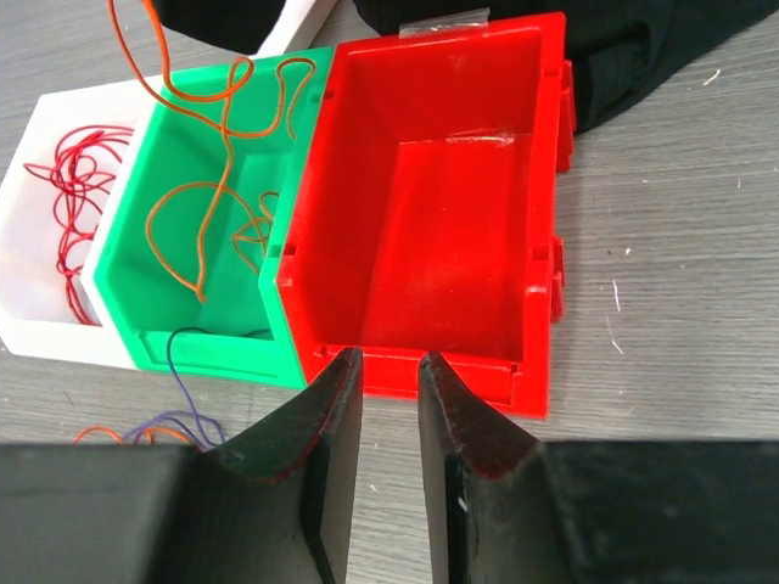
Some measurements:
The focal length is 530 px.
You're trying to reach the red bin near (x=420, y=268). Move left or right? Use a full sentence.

Relative to the end effector, the red bin near (x=420, y=268) falls on the right.

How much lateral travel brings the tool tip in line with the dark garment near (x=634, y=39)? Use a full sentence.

Relative to the jaws, the side-to-side position of the dark garment near (x=634, y=39) is 128 mm right.

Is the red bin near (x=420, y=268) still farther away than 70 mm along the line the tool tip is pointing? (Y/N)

Y

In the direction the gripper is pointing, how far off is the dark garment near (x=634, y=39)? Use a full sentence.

Measured along the approach axis, the fingertips are short of the dark garment near (x=634, y=39) by 198 mm.

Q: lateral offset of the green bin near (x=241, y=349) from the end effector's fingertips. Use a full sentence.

The left/right gap between the gripper fingers and the green bin near (x=241, y=349) measures 80 mm left.

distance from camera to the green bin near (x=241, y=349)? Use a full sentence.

The green bin near (x=241, y=349) lies at roughly 281 mm from the camera.

